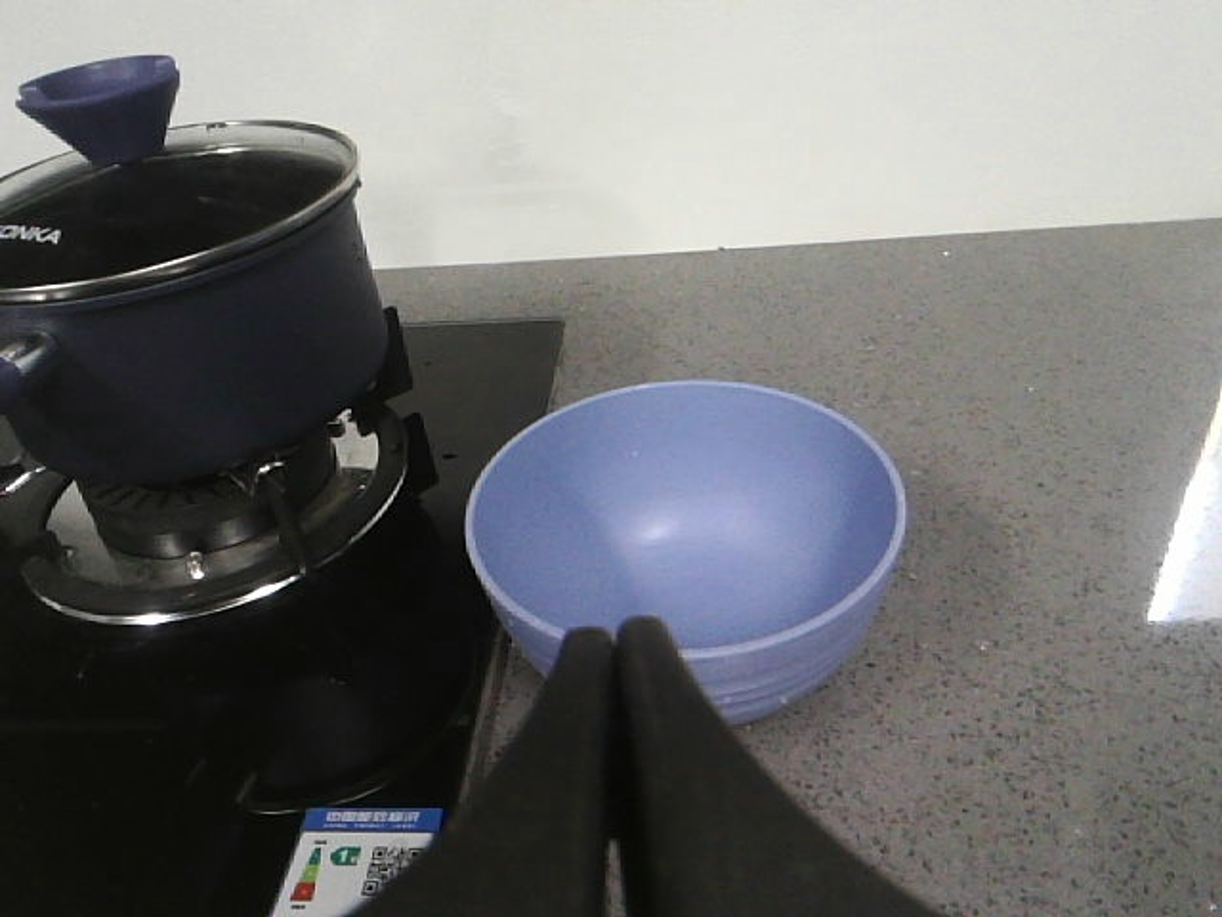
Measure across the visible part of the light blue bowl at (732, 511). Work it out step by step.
Actual size ≈ 14.7 cm
Opposite edges: (475, 484), (884, 589)
Apparent size = √((884 - 475)² + (589 - 484)²) = 422 px
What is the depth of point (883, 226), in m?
0.654
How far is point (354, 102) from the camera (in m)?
0.620
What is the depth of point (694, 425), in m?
0.394
